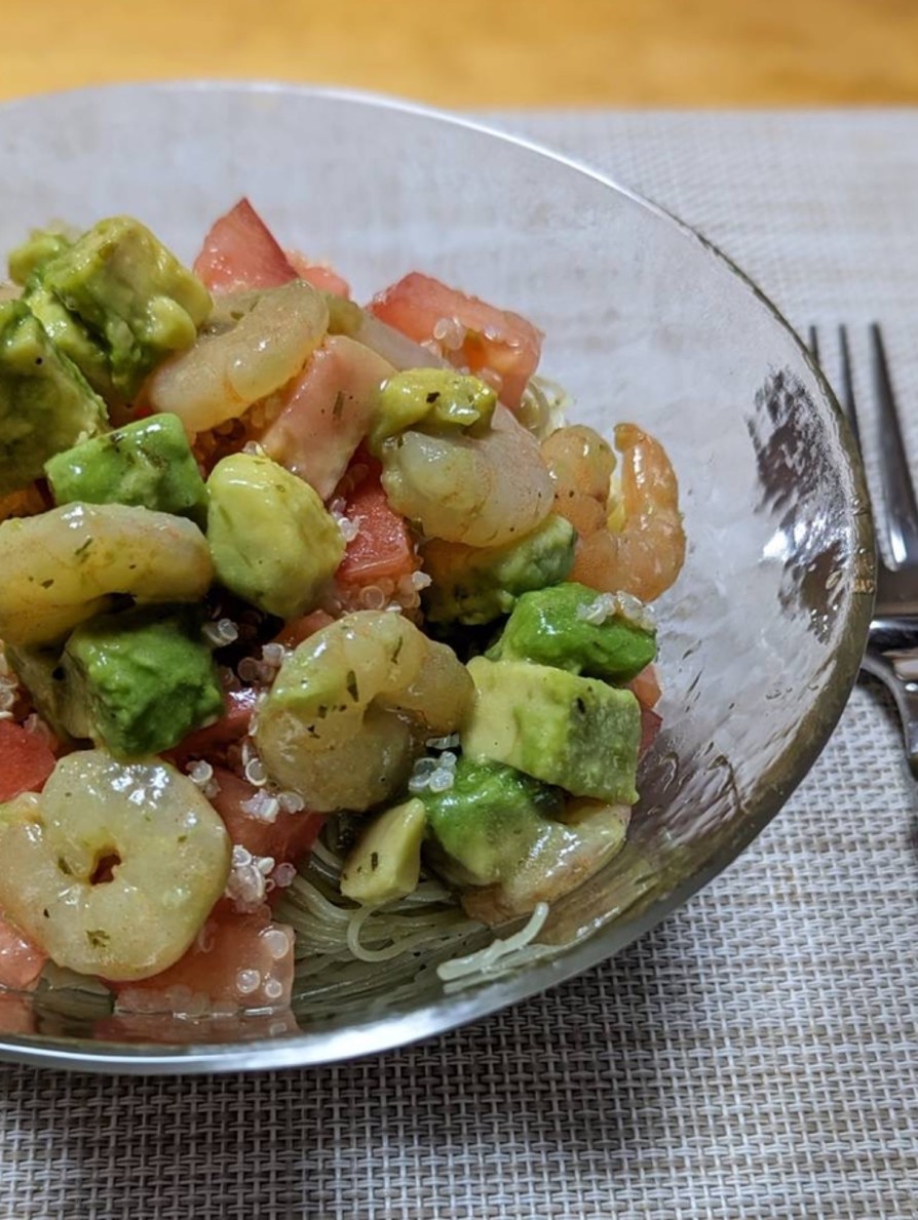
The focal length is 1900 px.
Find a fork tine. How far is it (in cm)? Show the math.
Position in the image: (848, 386)
Edge pixels: (840, 326), (861, 451)
Span in the image = sqrt((861 - 840)^2 + (451 - 326)^2) = 127 px
Real span ≈ 2.9 cm
Distance from the camera = focal length * real span / span in the image = 1900 * 2.9 / 127 = 43.4 cm
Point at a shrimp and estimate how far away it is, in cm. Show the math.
Position in the image: (357, 710)
Edge pixels: (272, 779), (444, 644)
Span in the image = sqrt((444 - 272)^2 + (779 - 644)^2) = 219 px
Real span ≈ 3.3 cm
Distance from the camera = focal length * real span / span in the image = 1900 * 3.3 / 219 = 28.6 cm
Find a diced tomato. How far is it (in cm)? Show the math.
Position in the image: (220, 969)
Edge pixels: (120, 1006), (291, 942)
Span in the image = sqrt((291 - 120)^2 + (1006 - 942)^2) = 183 px
Real span ≈ 2.7 cm
Distance from the camera = focal length * real span / span in the image = 1900 * 2.7 / 183 = 28.0 cm
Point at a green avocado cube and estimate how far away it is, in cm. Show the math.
Position in the image: (129, 297)
Edge pixels: (83, 236), (171, 353)
Span in the image = sqrt((171 - 83)^2 + (353 - 236)^2) = 146 px
Real span ≈ 2.3 cm
Distance from the camera = focal length * real span / span in the image = 1900 * 2.3 / 146 = 29.9 cm
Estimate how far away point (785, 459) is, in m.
0.340
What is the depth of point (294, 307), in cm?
31.0
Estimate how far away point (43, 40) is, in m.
0.528
